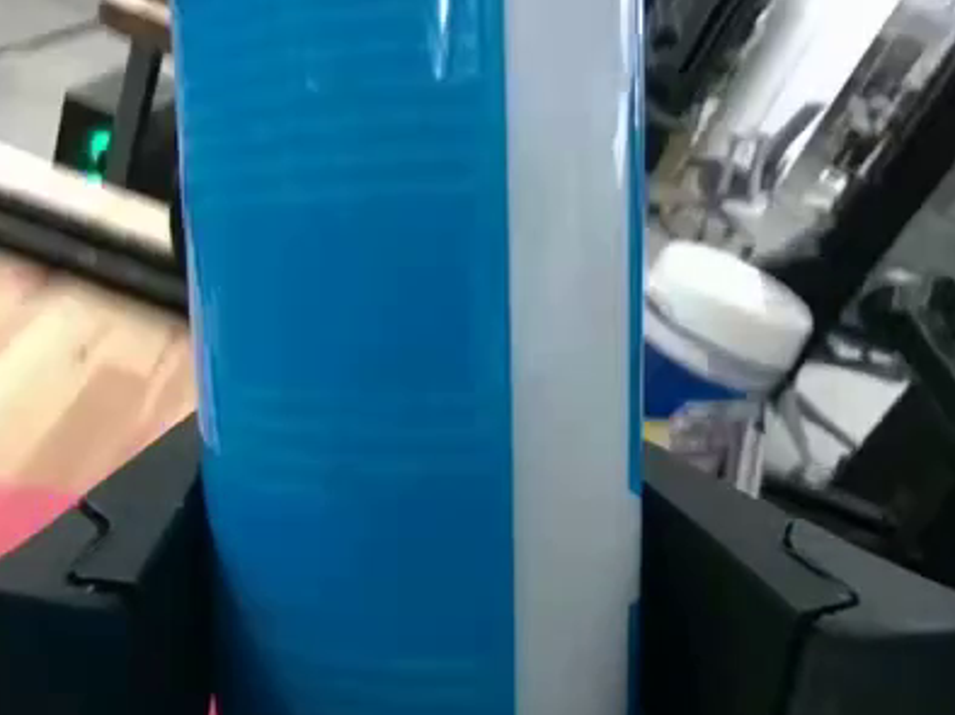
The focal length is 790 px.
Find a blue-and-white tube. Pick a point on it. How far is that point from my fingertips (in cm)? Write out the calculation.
Where the fingertips would meet: pixel (438, 460), depth ~ 11.0 cm
Blue-and-white tube: pixel (410, 47), depth ~ 6.4 cm
Ahead = object depth - fingertip depth = 6.4 - 11.0 = -4.6 cm
Right of the fingertips ~ -0.6 cm
Down from the fingertips ~ -4.2 cm
Total distance = sqrt(ahead**2 + right**2 + down**2) = sqrt((-4.6)**2 + (-0.6)**2 + (-4.2)**2) = 6.3 cm
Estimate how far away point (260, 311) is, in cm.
7.1
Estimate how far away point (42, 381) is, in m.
0.54
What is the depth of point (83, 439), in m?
0.50
